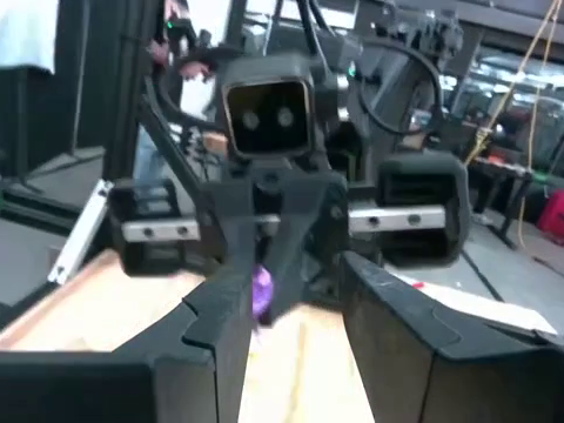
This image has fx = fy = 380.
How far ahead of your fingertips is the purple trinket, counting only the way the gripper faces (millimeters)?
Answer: about 14 mm
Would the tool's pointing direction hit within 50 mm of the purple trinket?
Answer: yes
